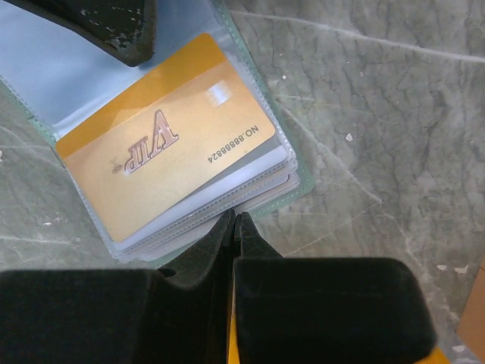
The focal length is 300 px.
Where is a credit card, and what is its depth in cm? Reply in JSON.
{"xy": [186, 121], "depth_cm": 12.6}
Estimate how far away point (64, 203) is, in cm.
15.7
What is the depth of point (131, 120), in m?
0.127
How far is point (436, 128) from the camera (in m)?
0.163
